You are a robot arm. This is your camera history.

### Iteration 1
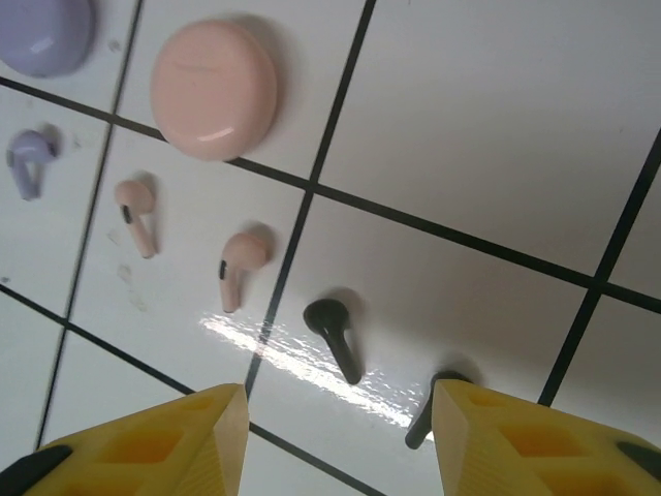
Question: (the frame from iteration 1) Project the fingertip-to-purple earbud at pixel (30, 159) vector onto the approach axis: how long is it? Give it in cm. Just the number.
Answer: 11.6


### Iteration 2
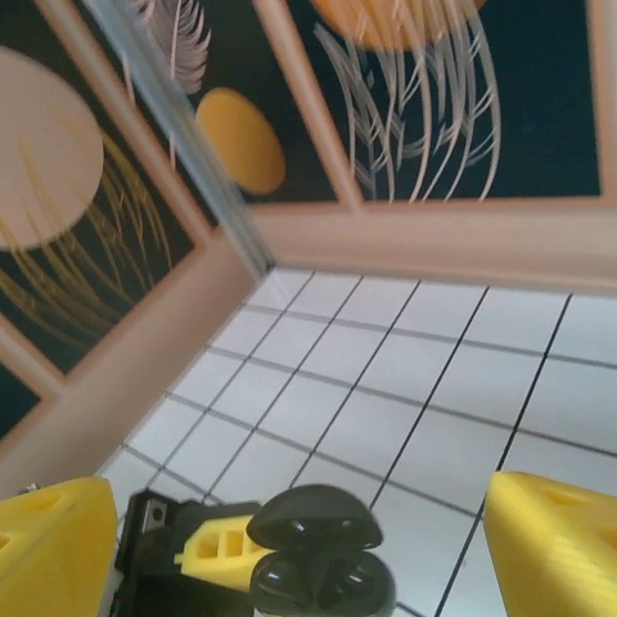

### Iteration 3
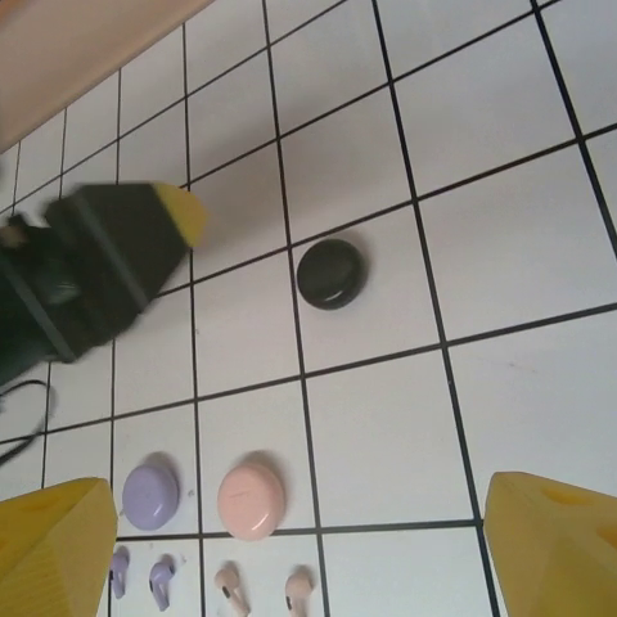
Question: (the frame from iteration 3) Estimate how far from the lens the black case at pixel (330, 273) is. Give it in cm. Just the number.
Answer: 33.9

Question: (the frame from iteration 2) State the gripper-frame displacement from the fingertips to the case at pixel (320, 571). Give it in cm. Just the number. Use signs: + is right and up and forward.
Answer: (0.9, -7.9, 4.4)

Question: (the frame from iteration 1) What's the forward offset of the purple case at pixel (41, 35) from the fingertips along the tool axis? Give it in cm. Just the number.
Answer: 12.2

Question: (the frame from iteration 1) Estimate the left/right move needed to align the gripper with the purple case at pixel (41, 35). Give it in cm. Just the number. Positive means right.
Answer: -12.2

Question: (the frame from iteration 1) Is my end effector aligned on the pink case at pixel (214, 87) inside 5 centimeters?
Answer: no

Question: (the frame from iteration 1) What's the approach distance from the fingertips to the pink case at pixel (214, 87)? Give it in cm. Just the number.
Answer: 8.4

